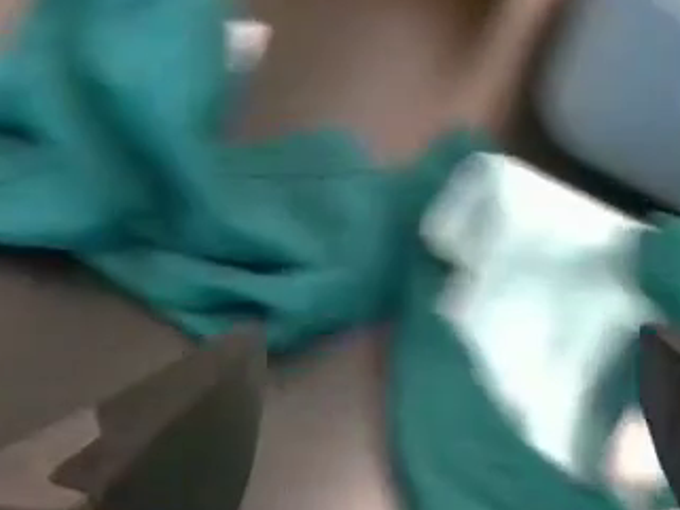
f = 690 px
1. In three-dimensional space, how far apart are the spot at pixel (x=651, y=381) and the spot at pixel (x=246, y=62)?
29.4cm
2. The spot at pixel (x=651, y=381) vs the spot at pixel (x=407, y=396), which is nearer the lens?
The spot at pixel (x=651, y=381)
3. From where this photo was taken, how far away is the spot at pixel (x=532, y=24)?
41.2cm
